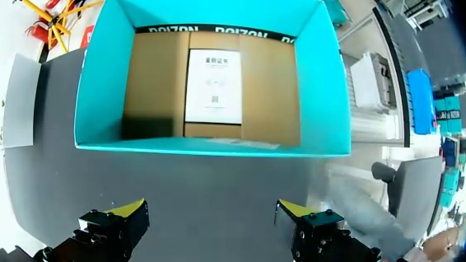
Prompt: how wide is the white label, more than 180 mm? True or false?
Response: false

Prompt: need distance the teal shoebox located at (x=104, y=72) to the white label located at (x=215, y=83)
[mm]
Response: 219

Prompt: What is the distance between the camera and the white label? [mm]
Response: 344

